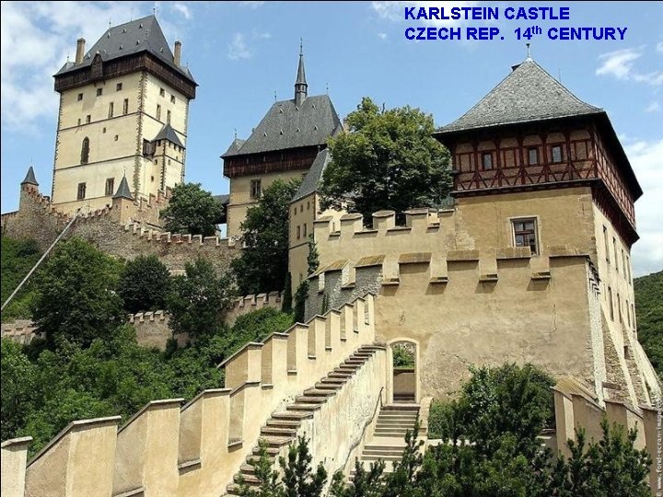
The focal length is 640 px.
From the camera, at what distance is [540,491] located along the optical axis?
8047mm

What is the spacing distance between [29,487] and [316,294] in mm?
16749

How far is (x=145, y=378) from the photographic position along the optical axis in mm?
28484

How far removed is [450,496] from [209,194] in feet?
153

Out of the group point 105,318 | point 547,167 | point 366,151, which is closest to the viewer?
point 547,167

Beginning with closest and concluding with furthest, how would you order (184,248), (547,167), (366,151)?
1. (547,167)
2. (366,151)
3. (184,248)

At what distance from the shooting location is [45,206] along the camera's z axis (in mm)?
53719

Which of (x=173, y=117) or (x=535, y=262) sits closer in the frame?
(x=535, y=262)

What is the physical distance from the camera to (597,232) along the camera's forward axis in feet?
68.2

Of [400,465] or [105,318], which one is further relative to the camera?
[105,318]

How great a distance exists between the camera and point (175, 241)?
42.2m

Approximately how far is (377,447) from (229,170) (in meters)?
38.7

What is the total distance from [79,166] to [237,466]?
2183 inches

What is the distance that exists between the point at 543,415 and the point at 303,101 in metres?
46.9

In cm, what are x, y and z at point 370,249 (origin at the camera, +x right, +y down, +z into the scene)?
(131, 5, 2145)

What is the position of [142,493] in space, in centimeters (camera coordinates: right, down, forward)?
(-208, 270, 708)

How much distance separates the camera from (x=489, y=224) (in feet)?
71.9

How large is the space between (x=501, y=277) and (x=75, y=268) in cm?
2437

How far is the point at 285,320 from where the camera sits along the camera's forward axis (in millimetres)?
27766

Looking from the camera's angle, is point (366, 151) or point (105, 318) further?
point (105, 318)

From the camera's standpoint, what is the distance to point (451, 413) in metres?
8.91

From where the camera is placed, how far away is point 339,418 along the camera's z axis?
12422 millimetres

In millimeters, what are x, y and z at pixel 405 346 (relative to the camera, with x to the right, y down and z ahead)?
(2129, 2816, 18453)
